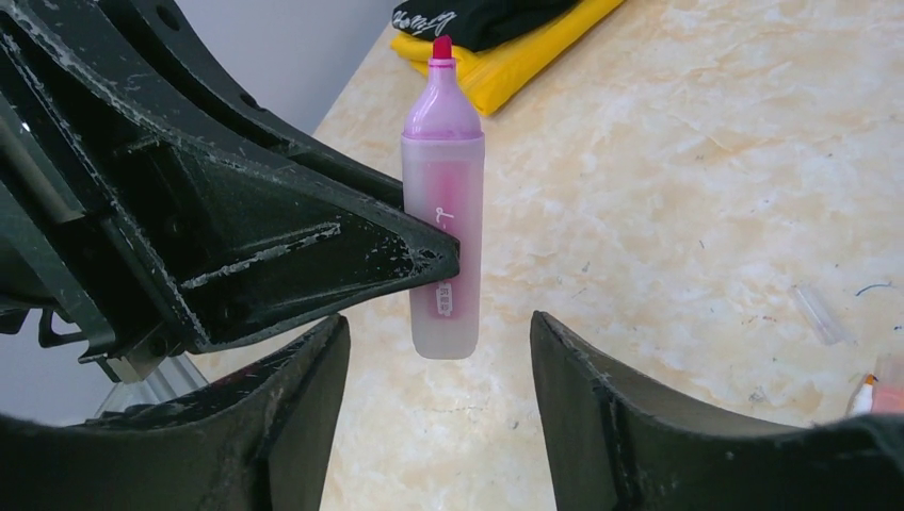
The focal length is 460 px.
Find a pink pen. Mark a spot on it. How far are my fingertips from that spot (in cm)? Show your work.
Where the fingertips would meet: pixel (440, 322), depth ≈ 14.9 cm
Pink pen: pixel (444, 135), depth ≈ 12.2 cm
Ahead = object depth − fingertip depth = 12.2 − 14.9 = -2.7 cm
Right of the fingertips ≈ 0.2 cm
Down from the fingertips ≈ -5.3 cm
Total distance = √(ahead² + right² + down²) = √((-2.7)² + 0.2² + (-5.3)²) = 6.0 cm
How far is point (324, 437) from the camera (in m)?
0.120
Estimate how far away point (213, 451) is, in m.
0.063
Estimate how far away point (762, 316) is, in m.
0.318
